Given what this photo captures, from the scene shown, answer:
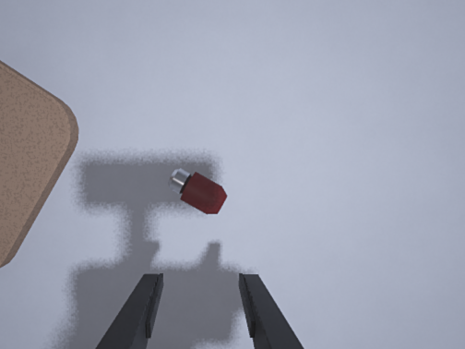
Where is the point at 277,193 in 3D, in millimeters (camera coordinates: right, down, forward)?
(34, 15, 235)

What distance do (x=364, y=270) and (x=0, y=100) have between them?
0.320m

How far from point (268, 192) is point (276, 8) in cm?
13.6

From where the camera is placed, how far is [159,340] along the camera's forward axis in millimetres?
244

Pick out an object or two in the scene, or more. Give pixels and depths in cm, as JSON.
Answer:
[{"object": "plug", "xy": [198, 191], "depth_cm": 21.1}]

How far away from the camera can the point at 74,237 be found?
0.239m

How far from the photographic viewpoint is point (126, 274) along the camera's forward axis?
0.789 ft

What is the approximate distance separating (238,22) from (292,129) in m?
0.089

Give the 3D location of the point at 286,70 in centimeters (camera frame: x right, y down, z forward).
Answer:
(4.0, -7.8, 22.8)

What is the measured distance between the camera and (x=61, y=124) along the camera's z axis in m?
0.230

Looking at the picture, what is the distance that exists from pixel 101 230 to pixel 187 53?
15.8 cm

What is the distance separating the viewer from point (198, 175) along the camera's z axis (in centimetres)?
21.8

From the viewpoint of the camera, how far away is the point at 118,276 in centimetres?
24.1

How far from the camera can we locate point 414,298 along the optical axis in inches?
9.40

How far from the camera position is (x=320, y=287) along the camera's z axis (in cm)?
23.9
